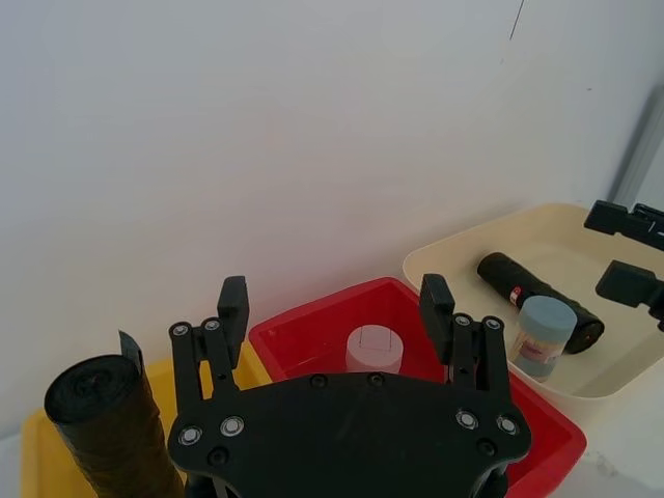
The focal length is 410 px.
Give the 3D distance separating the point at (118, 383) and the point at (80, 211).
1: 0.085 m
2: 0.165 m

2: 0.165 m

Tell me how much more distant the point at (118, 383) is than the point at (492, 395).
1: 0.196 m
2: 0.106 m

2: 0.106 m

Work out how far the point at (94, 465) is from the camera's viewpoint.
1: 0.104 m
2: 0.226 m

2: 0.226 m

